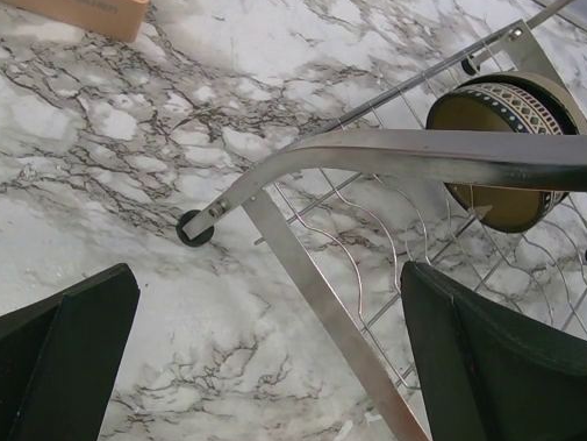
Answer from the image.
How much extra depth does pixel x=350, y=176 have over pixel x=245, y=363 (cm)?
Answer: That's about 9 cm.
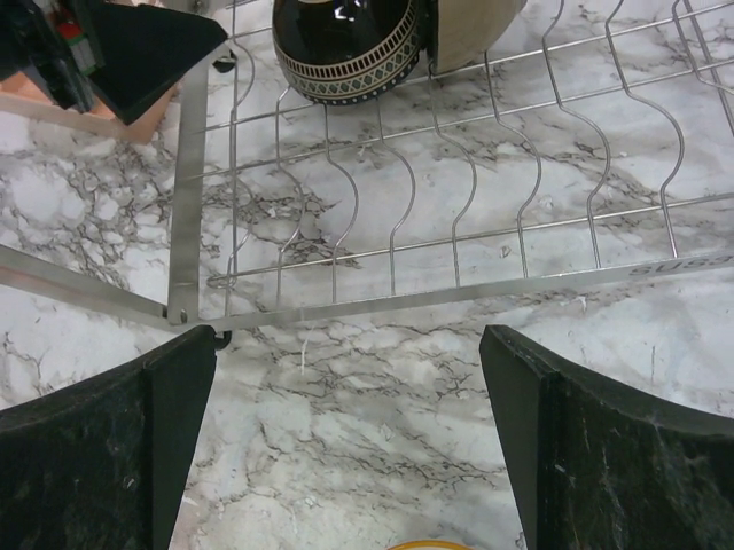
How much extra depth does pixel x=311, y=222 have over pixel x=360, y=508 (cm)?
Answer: That's about 7 cm.
